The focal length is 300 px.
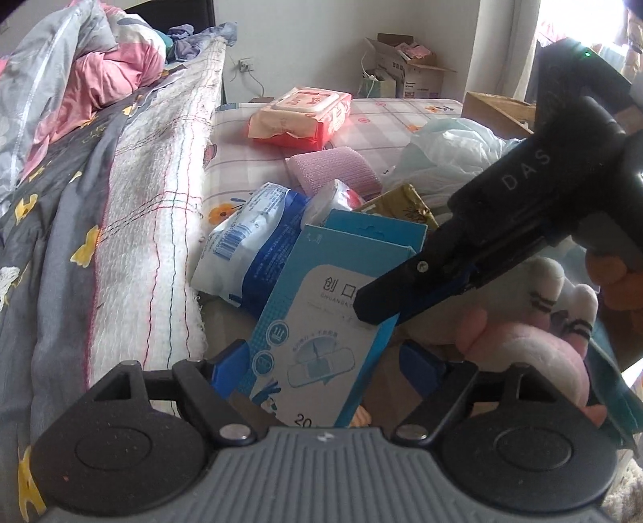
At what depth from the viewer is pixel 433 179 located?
0.22 metres

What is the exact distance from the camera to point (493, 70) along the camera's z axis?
1.22 m

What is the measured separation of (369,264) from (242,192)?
239 millimetres

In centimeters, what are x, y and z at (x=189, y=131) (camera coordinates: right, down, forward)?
(-19.2, -19.8, 35.5)

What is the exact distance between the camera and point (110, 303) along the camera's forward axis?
0.535 ft

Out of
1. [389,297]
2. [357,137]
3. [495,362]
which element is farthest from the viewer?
[357,137]

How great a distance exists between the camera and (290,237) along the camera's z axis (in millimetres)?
235

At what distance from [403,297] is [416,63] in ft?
5.76

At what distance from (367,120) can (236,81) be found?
4.891 feet

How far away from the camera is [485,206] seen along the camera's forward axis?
9.4 centimetres

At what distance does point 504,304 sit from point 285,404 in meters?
0.15

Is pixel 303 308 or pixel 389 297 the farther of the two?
pixel 303 308

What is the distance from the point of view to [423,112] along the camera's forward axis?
1.743 ft

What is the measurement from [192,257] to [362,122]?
396mm

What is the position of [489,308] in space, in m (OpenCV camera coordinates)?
(0.109, 0.024, 0.179)

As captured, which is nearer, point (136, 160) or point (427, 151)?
point (427, 151)

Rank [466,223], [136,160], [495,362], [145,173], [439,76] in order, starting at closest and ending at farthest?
[466,223], [495,362], [145,173], [136,160], [439,76]

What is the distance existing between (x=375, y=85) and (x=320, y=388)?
1.80 metres

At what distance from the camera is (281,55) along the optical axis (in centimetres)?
144.5

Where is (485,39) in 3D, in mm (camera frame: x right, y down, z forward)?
(853, -1255, 1062)

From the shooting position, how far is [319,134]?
15.23 inches

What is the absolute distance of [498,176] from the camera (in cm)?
8.9

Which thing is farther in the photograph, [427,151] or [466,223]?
[427,151]
